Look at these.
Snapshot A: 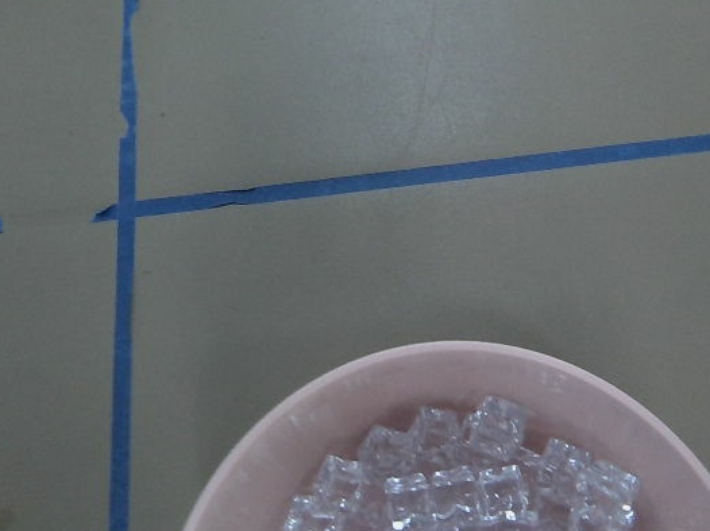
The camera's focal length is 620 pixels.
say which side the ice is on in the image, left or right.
right
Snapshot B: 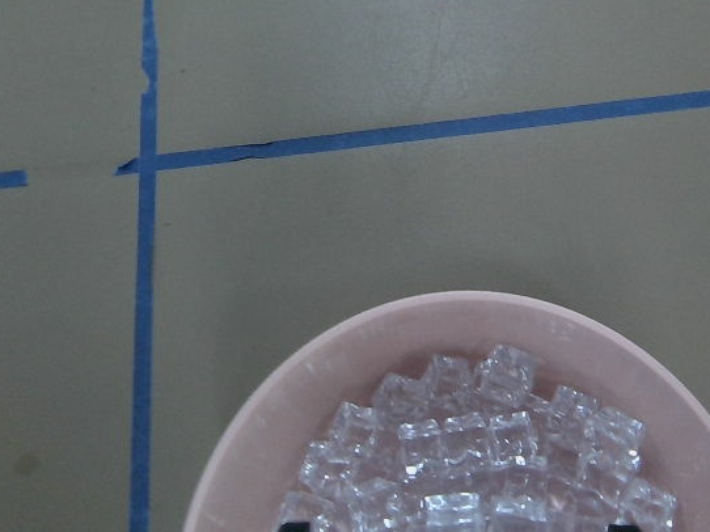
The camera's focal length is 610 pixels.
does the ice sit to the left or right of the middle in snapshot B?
right
